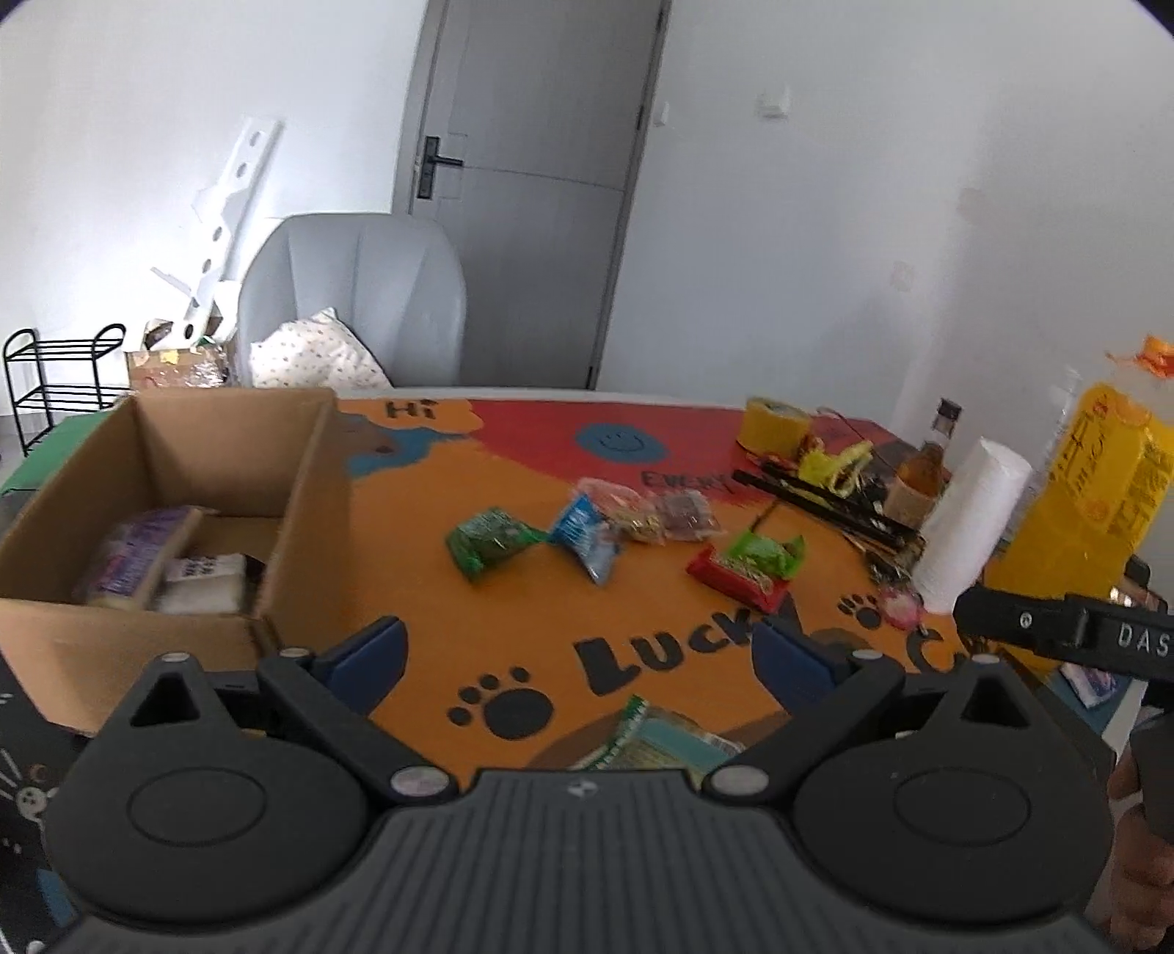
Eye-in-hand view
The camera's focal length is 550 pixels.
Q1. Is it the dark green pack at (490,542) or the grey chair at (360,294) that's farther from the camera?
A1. the grey chair

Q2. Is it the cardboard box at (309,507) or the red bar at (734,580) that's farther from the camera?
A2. the red bar

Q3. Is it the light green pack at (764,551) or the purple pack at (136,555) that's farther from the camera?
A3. the light green pack

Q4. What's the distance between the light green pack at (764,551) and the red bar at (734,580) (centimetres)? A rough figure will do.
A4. 4 centimetres

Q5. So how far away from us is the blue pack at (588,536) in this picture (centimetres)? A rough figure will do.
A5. 37 centimetres

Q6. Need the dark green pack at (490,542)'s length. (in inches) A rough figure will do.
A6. 2 inches

